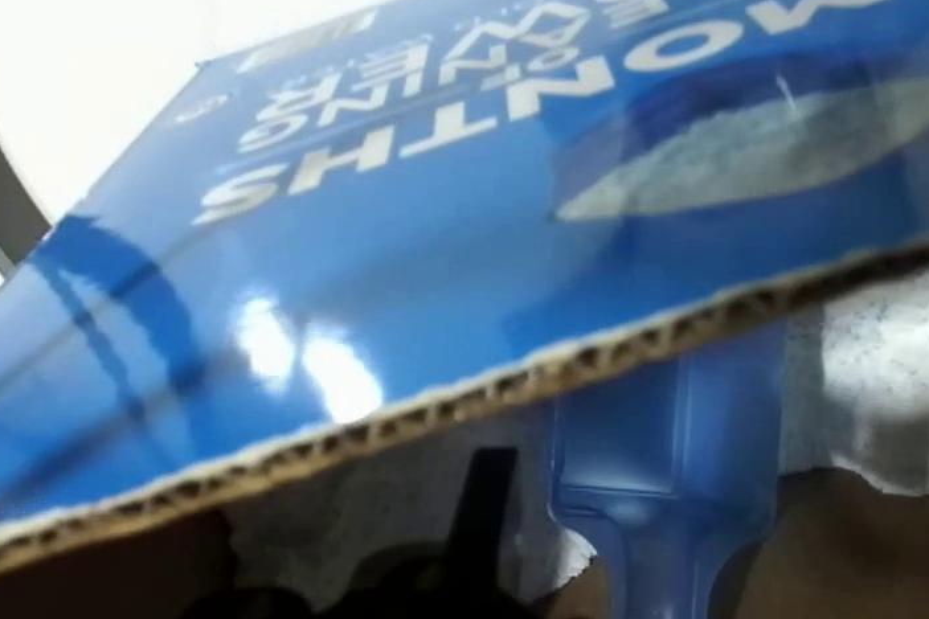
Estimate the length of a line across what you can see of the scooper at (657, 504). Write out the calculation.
Real size: about 5.8 cm
Opposite edges: (550, 499), (774, 510)
Size in pixels = sqrt((774 - 550)^2 + (510 - 499)^2) = 224 px
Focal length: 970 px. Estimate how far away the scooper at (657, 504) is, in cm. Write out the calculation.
Depth = focal length * real size / size in pixels = 970 * 5.8 / 224 = 25.1 cm
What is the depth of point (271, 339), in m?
0.115
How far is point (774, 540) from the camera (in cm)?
27.7
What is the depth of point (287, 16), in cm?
30.3
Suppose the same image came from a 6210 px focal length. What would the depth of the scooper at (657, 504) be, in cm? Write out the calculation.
Depth = focal length * real size / size in pixels = 6210 * 5.8 / 224 = 160.8 cm
